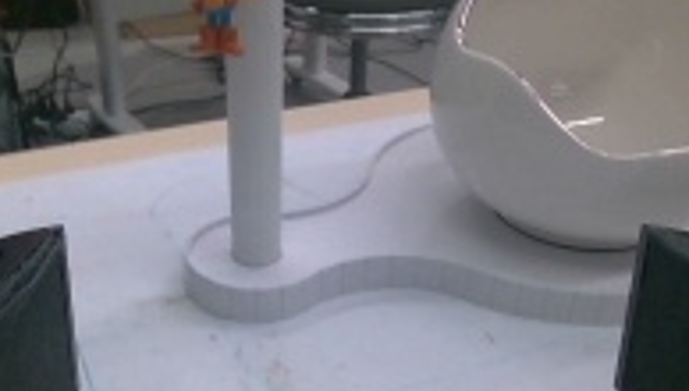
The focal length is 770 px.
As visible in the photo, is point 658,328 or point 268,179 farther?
point 268,179

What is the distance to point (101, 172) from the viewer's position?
391 mm

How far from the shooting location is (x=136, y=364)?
263 mm

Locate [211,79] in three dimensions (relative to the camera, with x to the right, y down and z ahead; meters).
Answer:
(-0.392, -0.333, 2.253)

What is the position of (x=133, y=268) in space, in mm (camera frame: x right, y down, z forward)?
(-89, 31, 317)

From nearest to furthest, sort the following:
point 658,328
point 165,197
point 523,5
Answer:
point 658,328, point 523,5, point 165,197

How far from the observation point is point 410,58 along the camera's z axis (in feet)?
7.665

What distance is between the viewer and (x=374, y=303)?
304 mm

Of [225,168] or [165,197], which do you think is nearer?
[165,197]

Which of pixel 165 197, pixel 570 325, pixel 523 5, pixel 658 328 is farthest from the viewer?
pixel 165 197

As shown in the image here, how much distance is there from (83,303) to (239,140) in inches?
3.59

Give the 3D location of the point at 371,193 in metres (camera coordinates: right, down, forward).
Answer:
(0.011, 0.000, 0.356)

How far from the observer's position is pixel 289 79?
87.49 inches

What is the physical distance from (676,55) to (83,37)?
2.419 metres

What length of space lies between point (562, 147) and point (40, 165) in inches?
11.47

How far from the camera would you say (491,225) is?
0.334m

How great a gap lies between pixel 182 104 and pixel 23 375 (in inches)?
81.49

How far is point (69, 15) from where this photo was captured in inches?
103.60

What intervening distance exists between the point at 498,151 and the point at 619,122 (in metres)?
0.101

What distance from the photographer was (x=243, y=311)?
0.288m

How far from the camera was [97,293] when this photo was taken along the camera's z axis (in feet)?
0.985

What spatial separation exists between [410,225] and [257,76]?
0.333ft
